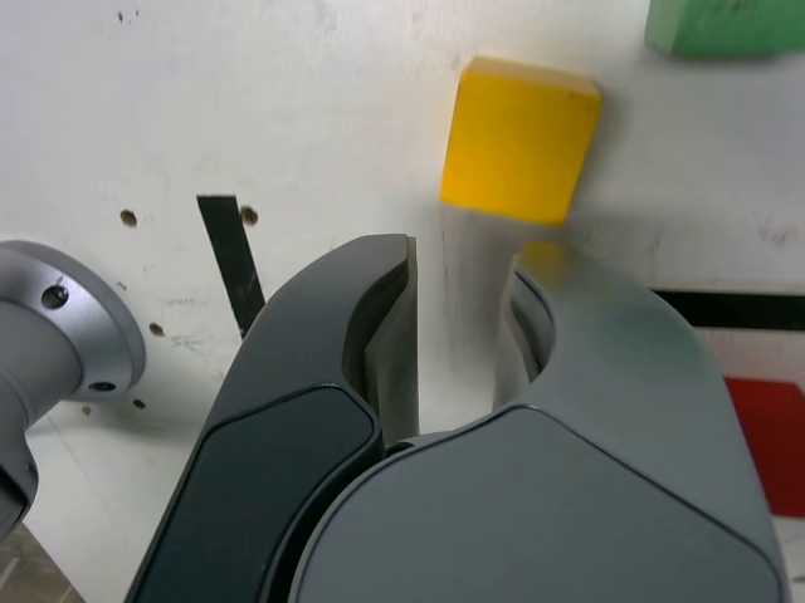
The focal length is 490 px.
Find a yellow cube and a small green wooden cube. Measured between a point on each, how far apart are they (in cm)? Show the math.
Yellow cube: at (523, 119), depth: about 14.1 cm
Small green wooden cube: at (688, 28), depth: about 12.2 cm
Difference in the image plane: about 4.0 cm
Depth difference = 14.1 - 12.2 = 1.9 cm
Distance = sqrt(difference in the image plane^2 + depth difference^2) = sqrt(4.0^2 + 1.9^2) = 4.4 cm
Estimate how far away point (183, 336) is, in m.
0.27
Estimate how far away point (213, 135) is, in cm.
20.5
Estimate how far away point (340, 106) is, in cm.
18.7
